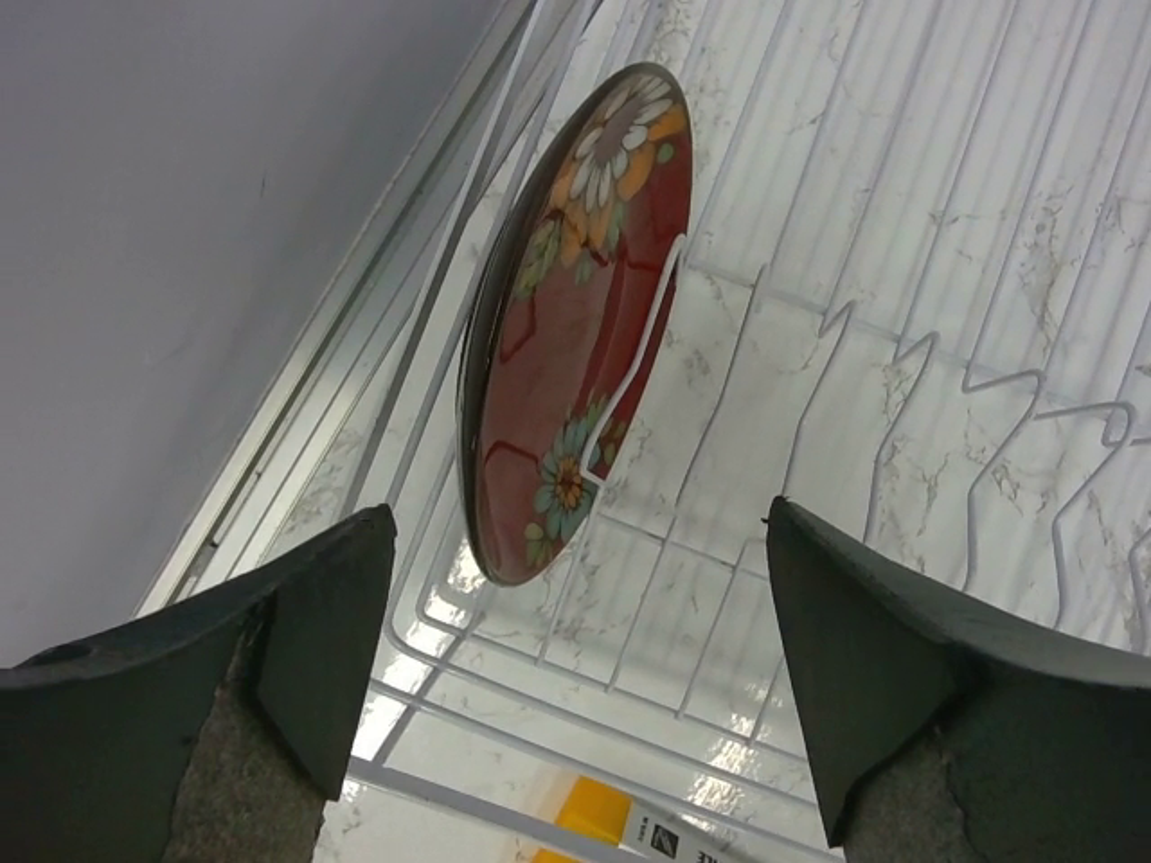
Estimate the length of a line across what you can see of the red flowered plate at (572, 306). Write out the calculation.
True size ≈ 13.8 cm
Opposite edges: (483, 571), (653, 63)
Size in pixels = √((653 - 483)² + (571 - 63)²) = 536 px
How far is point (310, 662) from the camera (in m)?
0.104
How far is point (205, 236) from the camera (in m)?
0.234
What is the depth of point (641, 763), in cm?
29.5
